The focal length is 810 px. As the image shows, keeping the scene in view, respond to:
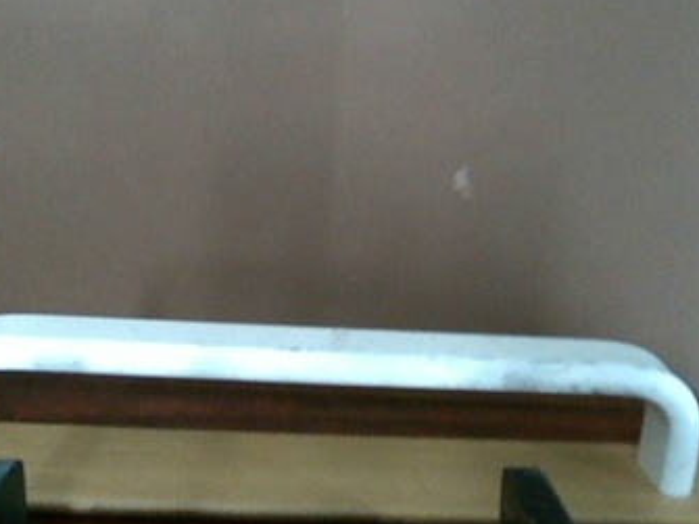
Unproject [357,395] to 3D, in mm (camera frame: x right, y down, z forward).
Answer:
(2, 44, 271)

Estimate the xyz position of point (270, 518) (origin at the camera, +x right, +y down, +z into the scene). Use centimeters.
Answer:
(-2.0, 6.4, 20.7)

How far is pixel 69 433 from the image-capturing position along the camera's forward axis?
22.9 centimetres

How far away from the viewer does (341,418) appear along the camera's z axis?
26.2 centimetres

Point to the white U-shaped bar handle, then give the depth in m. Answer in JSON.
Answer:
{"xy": [307, 366], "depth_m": 0.199}

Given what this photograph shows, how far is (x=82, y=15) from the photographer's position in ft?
0.930

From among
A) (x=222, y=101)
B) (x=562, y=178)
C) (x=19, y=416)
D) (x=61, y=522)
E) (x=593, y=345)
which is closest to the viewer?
(x=61, y=522)

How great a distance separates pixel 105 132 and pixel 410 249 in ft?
0.418

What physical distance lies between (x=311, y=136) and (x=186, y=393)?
107mm

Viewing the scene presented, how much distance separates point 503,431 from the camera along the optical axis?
0.265 meters

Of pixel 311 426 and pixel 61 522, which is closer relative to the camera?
pixel 61 522

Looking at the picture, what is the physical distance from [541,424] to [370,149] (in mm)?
118

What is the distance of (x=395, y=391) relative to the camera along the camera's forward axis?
27.8 centimetres

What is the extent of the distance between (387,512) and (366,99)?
0.157 metres

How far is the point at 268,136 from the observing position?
30.6 centimetres

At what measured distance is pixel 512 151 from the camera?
316 millimetres

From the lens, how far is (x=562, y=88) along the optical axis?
30.9 centimetres
